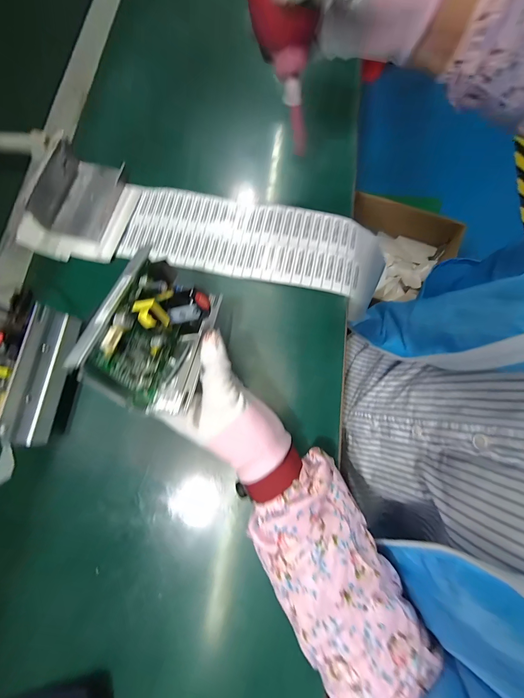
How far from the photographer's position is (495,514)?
18.4 cm

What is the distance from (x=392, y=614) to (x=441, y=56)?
0.465 meters

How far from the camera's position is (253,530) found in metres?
0.242

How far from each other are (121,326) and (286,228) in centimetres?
24.2

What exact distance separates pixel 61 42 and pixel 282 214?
163.2cm

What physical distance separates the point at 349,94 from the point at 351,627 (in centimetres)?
55.7

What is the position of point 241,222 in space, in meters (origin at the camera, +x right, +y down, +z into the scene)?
(-0.027, -0.163, 0.373)

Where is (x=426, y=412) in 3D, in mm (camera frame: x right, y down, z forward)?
(154, 59, 276)

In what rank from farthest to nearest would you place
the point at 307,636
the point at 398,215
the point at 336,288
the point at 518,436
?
the point at 398,215 → the point at 336,288 → the point at 307,636 → the point at 518,436

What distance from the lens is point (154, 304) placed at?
0.734 feet

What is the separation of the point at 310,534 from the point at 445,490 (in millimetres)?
111

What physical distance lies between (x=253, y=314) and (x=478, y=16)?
0.304m

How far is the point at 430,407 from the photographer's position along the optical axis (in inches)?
10.75

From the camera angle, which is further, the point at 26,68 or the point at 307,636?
the point at 26,68

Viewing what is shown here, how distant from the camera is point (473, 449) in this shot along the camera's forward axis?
0.712ft

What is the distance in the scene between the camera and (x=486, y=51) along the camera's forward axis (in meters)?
0.238

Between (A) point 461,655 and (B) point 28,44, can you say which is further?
(B) point 28,44

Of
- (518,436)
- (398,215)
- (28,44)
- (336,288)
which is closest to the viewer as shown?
(518,436)

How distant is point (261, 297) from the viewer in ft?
1.128

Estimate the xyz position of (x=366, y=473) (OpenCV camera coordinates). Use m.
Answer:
(0.127, 0.151, 0.357)

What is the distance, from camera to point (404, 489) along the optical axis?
0.294 meters

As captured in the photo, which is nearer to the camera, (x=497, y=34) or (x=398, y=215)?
(x=497, y=34)

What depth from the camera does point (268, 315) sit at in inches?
13.41
